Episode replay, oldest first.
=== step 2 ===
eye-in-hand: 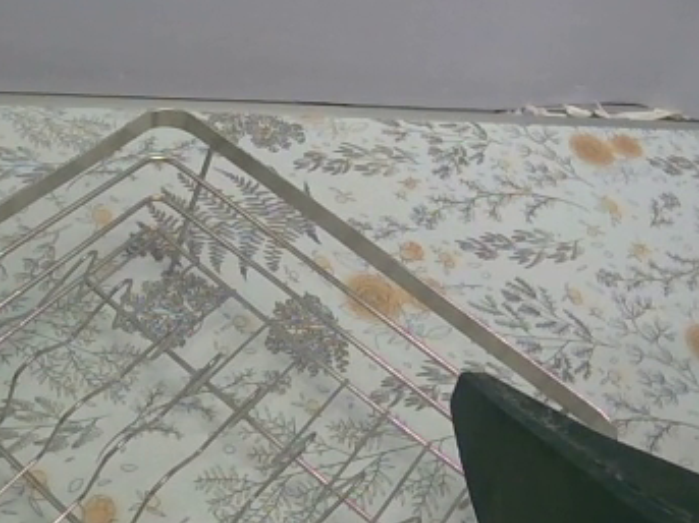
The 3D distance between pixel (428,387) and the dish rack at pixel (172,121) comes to 23 cm.
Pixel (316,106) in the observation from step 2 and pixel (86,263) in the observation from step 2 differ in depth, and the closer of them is pixel (86,263) in the observation from step 2.
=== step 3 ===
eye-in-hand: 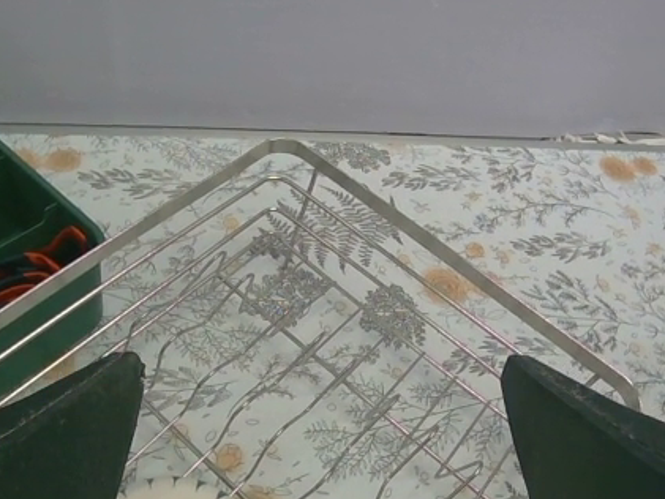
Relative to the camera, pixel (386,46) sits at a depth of 60 cm.
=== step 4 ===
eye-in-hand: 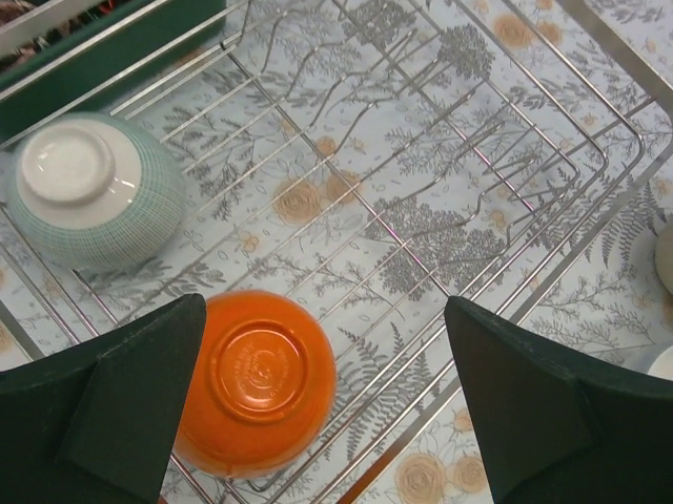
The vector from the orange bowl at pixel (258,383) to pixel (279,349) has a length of 2 cm.
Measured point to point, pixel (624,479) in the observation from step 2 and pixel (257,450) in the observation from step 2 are 38 cm apart.
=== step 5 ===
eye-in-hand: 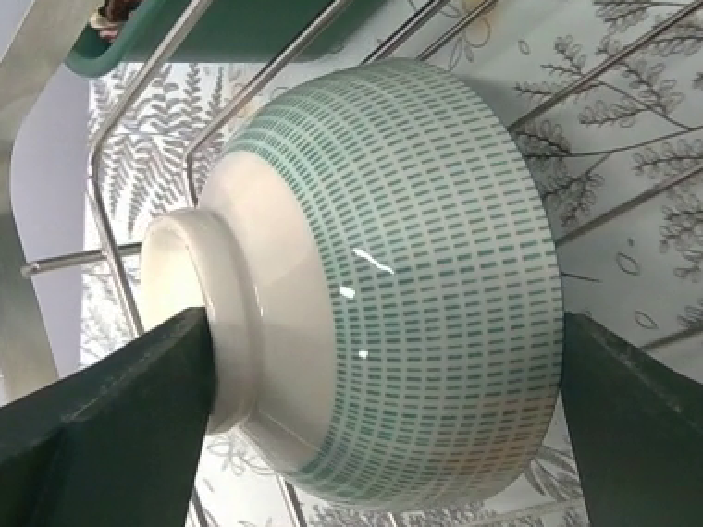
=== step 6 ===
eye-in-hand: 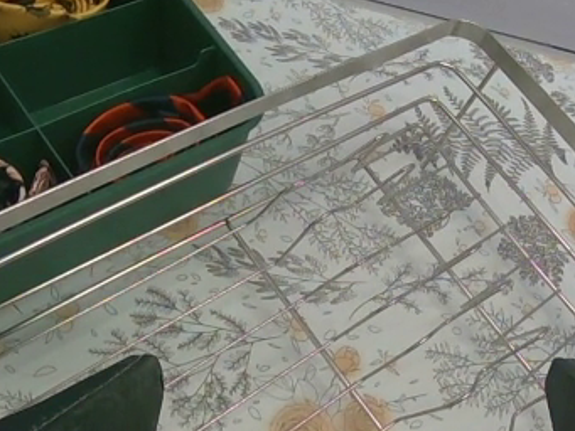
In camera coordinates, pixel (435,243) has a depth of 47 cm.
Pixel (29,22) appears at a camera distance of 41 cm.
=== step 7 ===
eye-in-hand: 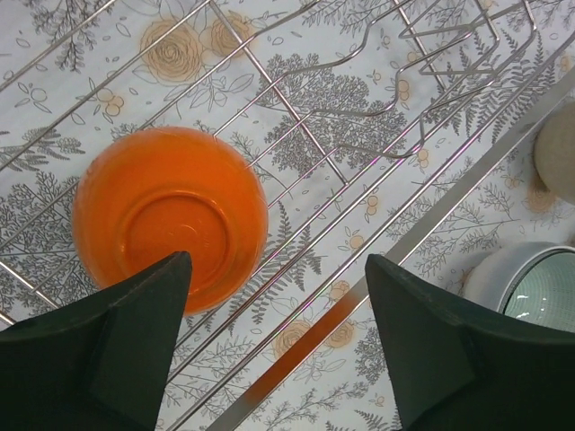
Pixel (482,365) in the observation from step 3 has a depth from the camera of 49 cm.
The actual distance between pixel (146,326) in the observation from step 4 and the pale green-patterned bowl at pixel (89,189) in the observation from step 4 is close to 16 cm.
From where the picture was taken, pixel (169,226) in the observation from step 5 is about 15 cm away.
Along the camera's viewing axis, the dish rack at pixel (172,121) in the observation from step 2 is 45 cm out.
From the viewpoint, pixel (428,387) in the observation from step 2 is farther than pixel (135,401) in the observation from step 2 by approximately 7 cm.
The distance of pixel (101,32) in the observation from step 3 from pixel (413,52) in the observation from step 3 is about 29 cm.
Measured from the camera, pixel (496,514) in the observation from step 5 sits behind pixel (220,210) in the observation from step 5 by 8 cm.
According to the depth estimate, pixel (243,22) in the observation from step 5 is 20 cm from the camera.
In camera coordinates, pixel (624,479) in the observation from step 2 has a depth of 10 cm.
